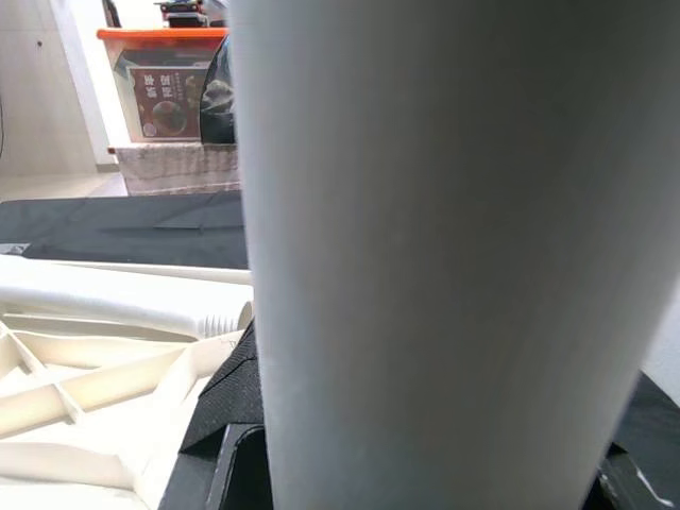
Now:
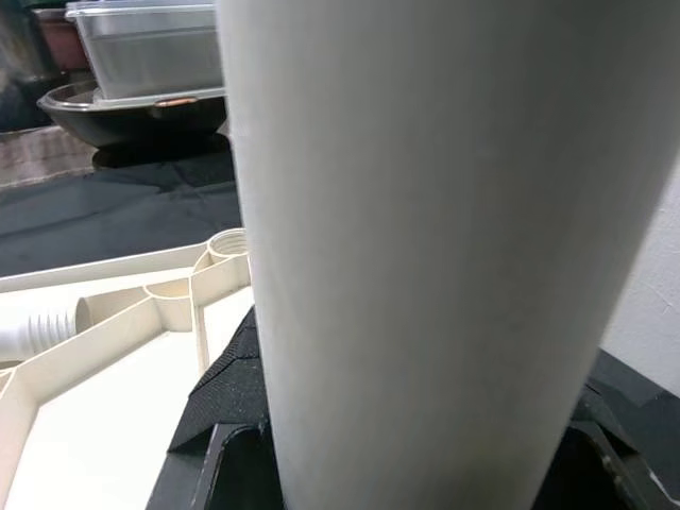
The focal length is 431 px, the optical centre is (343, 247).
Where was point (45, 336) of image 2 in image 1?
[215, 324]
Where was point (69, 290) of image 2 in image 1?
[240, 290]
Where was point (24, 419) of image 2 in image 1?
[187, 386]
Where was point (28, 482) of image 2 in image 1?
[178, 437]
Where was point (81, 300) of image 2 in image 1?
[246, 302]
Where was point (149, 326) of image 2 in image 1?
hidden
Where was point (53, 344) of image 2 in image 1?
[218, 334]
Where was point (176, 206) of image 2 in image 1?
hidden
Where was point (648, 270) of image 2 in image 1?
out of view
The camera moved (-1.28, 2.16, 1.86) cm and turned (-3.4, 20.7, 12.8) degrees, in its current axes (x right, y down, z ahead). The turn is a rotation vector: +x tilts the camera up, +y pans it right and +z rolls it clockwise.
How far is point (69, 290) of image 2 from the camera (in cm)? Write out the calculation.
Same point in image 1: (240, 290)
Lens distortion: small
With the camera's turn undone = (240, 290) rotated by (3.4, -20.7, -12.8) degrees = (66, 314)
Disparity in y = 314 − 290 = 24 px
Pixels from centre = 314 − 247 = 67 px
Depth = (focal length × move down − pixels from centre × move ahead) ÷ disparity = (431 × 2.16 − 67 × 1.86) ÷ 24 = (930.96 − 124.62) ÷ 24 = 806.34 ÷ 24 = 33.6 cm
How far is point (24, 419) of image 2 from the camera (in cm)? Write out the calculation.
Same point in image 1: (187, 386)
Lens distortion: small
With the camera's turn undone = (187, 386) rotated by (3.4, -20.7, -12.8) degrees = (25, 441)
Disparity in y = 441 − 419 = 22 px
Pixels from centre = 441 − 247 = 194 px
Depth = (focal length × move down − pixels from centre × move ahead) ÷ disparity = (431 × 2.16 − 194 × 1.86) ÷ 22 = (930.96 − 360.84) ÷ 22 = 570.12 ÷ 22 = 25.9 cm
